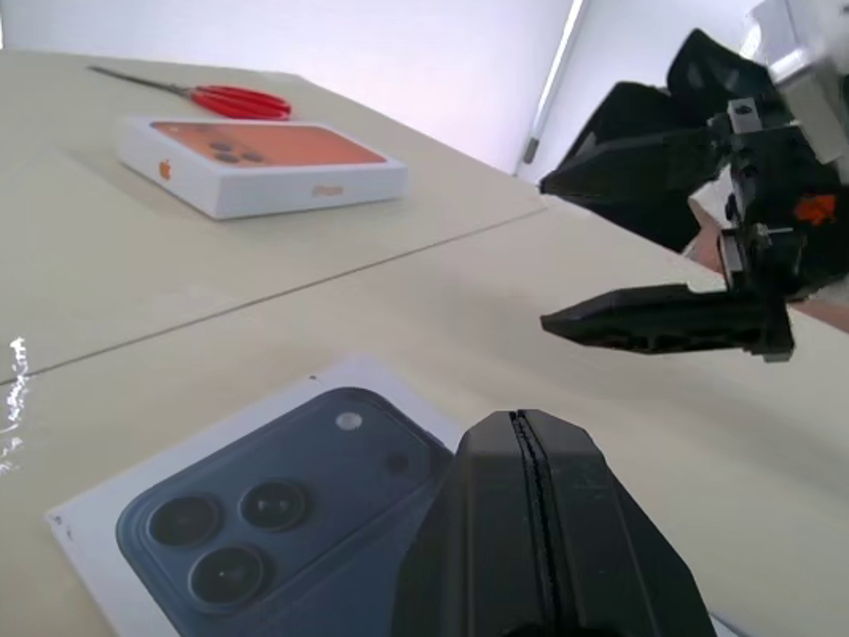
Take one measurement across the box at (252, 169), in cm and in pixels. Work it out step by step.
Physical size ≈ 20.2 cm
Edge pixels: (132, 167), (407, 173)
Size in the image = √((407 - 132)² + (173 - 167)²) = 275 px
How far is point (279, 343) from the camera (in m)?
0.28
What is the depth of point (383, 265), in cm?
39.2
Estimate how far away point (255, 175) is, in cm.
38.2
